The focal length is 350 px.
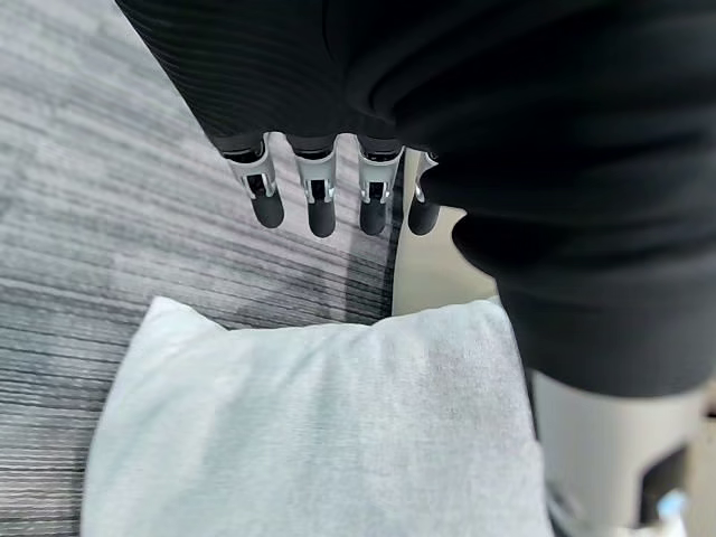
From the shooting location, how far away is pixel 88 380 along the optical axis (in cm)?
36.2

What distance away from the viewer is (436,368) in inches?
8.34

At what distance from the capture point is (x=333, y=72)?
7.2cm

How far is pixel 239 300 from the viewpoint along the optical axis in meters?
0.480

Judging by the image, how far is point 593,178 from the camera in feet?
0.155

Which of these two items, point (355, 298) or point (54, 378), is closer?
point (54, 378)

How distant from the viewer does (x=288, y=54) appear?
68 mm

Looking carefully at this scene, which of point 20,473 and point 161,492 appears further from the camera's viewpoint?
point 20,473

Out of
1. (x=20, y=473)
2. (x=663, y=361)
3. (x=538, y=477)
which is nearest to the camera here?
(x=663, y=361)

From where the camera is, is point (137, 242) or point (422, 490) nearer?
point (422, 490)

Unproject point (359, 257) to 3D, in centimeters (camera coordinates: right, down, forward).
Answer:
(-1.1, -5.4, 61.7)

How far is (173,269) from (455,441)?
1.291ft

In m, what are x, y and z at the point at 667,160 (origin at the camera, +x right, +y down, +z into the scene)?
(0.038, -0.016, 0.044)

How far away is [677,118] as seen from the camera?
0.042 metres

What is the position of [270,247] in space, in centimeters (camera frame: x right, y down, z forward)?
(-14.2, -6.1, 51.9)

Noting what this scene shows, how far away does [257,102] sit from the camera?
84 mm

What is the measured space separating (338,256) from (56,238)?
356 millimetres

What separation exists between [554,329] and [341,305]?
51.7 cm

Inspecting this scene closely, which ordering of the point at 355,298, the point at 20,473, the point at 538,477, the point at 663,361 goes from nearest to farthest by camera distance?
the point at 663,361 < the point at 538,477 < the point at 20,473 < the point at 355,298

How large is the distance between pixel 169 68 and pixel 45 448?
0.419 m

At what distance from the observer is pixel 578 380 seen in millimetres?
68

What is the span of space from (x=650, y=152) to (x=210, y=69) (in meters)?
0.081

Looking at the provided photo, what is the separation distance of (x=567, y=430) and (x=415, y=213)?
128 millimetres
